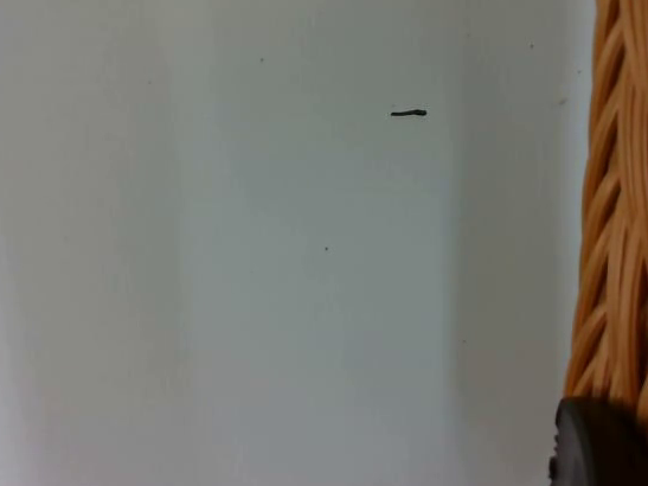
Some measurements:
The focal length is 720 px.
- I want to know how far the spot at pixel (513, 294) is from the camera.
(a) 54.7 cm
(b) 29.8 cm
(c) 100.5 cm
- (b) 29.8 cm
- Estimate the true distance between the spot at pixel (513, 294) and the spot at pixel (408, 100).
(a) 2.4 cm
(b) 9.5 cm
(c) 4.7 cm
(d) 19.0 cm
- (b) 9.5 cm
- Give the depth of the spot at pixel (245, 155) relative to the camera.
(a) 52.1 cm
(b) 11.4 cm
(c) 24.4 cm
(d) 5.3 cm
- (c) 24.4 cm
